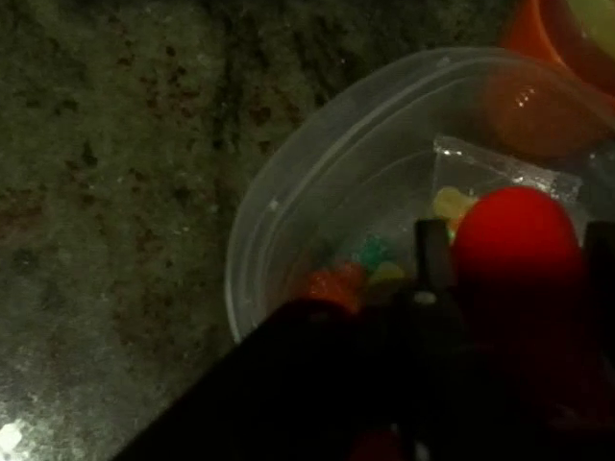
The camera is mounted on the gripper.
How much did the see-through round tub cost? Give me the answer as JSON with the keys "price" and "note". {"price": null, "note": "The price can't be told from the photo."}
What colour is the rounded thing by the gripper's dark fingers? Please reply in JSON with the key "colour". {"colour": "red"}
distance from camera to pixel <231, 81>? Roughly 31.5 cm from the viewpoint.
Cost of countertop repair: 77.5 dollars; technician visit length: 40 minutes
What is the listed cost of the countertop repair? 77.5 dollars
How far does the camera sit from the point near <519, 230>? Close to 16.7 cm.
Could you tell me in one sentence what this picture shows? A dimly lit close-up of a round clear plastic container with small colourful pieces in it on a speckled stone-like surface, partly hidden by a dark gripper and a rounded red object.
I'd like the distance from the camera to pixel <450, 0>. It's roughly 34.4 cm from the lens.
